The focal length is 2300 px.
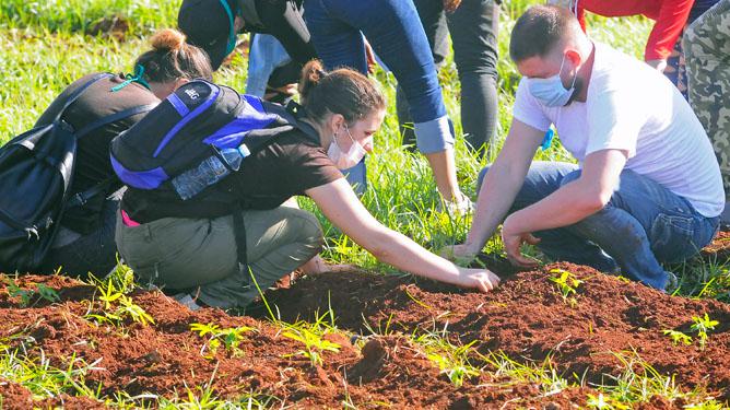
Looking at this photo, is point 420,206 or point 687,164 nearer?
point 687,164

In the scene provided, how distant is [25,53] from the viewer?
1694cm

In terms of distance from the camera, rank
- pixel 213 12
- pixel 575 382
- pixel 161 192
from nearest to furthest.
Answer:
1. pixel 575 382
2. pixel 161 192
3. pixel 213 12

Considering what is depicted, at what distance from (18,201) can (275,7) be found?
213 cm

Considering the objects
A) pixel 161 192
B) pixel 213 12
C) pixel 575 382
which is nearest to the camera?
pixel 575 382

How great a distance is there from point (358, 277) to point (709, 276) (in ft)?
4.95

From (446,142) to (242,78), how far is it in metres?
5.66

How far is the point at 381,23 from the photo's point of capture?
10367 millimetres

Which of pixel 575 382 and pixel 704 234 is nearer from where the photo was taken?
pixel 575 382

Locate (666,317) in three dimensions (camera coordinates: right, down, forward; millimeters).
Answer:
(1121, 419, 8562)

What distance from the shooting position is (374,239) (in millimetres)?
8742

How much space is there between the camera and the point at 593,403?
22.5 ft

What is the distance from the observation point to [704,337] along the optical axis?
26.7 feet

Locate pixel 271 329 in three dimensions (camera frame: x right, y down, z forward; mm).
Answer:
(-348, 464, 8562)

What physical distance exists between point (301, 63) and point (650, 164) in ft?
10.6

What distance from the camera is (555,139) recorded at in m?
13.3

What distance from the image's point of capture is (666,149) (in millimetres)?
9445

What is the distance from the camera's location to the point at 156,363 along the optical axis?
7742mm

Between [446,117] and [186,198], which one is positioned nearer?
[186,198]

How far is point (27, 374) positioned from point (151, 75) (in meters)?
2.75

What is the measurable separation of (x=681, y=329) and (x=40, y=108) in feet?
24.1

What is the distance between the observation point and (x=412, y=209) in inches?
455

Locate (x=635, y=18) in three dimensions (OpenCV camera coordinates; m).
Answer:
(2.34, -1.61, 19.86)
